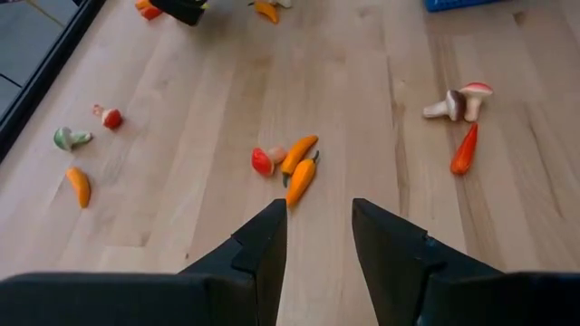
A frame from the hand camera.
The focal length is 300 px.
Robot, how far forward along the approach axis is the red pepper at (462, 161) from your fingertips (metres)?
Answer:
0.140
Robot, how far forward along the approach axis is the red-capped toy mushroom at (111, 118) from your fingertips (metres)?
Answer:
0.259
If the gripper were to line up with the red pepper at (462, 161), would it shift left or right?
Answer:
right
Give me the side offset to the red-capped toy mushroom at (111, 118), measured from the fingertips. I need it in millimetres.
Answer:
232 to the left
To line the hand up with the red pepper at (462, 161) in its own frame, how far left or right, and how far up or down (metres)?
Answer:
0.135 to the right; 0.026 down
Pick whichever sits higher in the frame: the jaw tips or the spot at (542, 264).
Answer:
the jaw tips
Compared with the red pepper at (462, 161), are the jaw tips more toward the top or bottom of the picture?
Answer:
bottom
